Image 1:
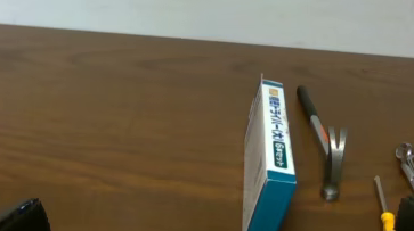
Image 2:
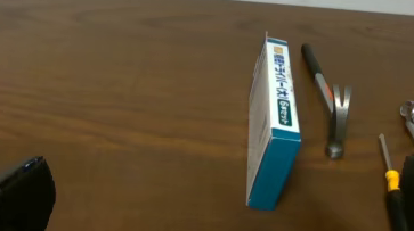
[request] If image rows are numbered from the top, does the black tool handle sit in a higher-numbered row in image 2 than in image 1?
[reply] No.
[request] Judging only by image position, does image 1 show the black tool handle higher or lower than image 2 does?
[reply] Lower.
